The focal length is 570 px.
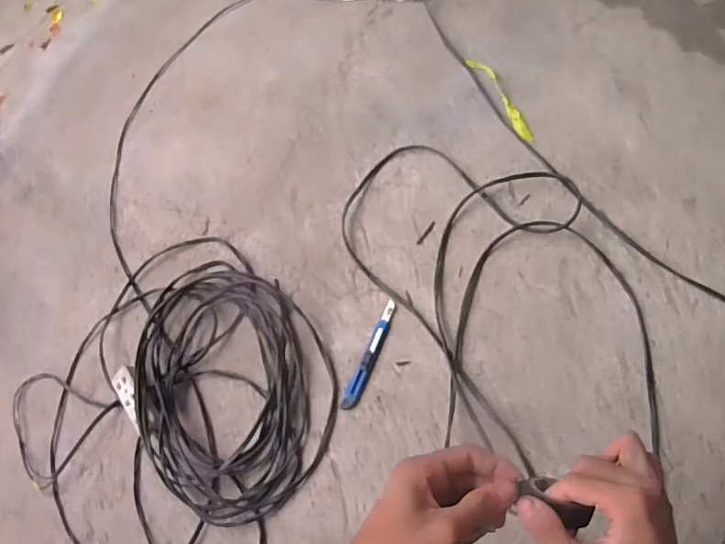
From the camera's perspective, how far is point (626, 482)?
1.010 feet

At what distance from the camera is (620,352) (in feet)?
2.12

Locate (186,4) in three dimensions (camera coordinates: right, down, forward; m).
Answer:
(-0.488, -0.703, 1.343)

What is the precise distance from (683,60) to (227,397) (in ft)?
2.95

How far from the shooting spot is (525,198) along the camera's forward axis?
770 mm

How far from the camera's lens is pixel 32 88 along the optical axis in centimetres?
156.3

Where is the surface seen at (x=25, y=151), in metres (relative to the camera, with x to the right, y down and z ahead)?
(-0.950, -0.323, 1.349)

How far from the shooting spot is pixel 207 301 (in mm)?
840

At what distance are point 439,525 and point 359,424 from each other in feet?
1.28

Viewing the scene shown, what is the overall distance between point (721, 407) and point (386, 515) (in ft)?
1.58

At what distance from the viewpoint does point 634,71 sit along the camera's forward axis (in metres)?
0.81

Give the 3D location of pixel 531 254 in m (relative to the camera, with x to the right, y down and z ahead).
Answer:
(0.226, -0.024, 0.736)

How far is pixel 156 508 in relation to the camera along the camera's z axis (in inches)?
28.82

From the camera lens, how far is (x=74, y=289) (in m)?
0.98

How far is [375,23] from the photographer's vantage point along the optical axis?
1016 millimetres
